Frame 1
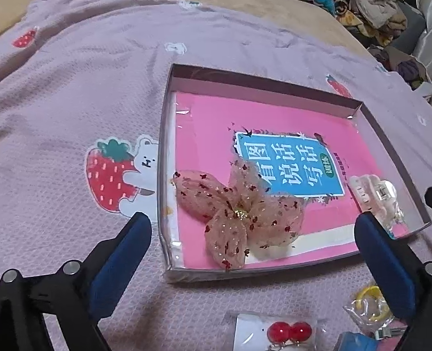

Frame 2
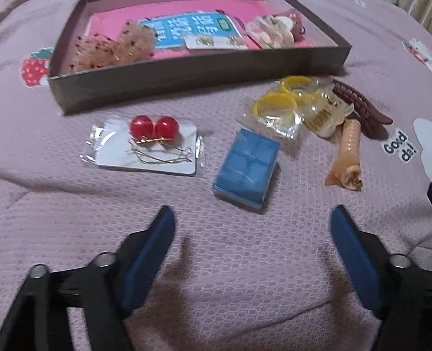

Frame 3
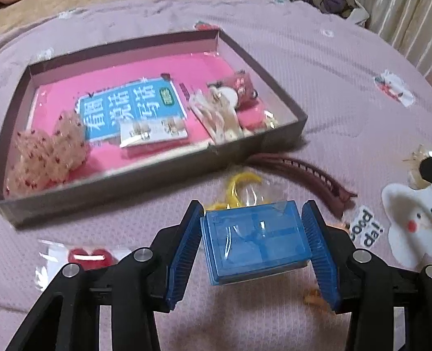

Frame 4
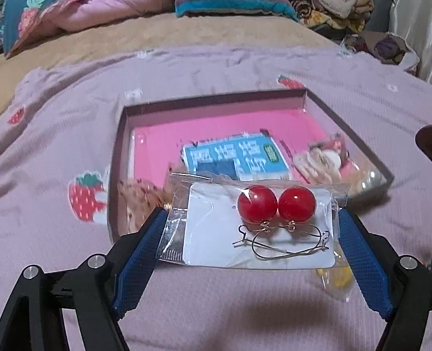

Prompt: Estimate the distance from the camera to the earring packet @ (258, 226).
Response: roughly 0.105 m

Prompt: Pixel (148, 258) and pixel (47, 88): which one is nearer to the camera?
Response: pixel (148, 258)

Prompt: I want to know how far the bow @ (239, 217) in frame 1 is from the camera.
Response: roughly 0.186 m

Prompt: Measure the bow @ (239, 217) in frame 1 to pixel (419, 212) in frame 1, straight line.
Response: roughly 0.244 m

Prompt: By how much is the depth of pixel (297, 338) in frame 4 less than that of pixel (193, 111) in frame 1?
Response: 0.114 m

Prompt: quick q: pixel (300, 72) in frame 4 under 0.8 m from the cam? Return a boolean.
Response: true

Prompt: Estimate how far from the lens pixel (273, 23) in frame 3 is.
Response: roughly 0.459 m

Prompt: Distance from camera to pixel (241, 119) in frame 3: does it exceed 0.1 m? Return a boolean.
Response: true

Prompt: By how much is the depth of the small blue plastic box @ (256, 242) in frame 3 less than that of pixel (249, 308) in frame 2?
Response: 0.025 m

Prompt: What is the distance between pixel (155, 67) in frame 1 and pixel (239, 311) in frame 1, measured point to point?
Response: roughly 0.290 m

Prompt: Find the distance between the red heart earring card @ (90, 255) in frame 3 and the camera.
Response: roughly 0.154 m

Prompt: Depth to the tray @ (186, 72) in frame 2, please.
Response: roughly 0.193 m

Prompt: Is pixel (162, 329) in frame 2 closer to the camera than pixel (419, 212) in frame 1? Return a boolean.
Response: true

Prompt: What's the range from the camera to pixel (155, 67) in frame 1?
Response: roughly 0.302 m

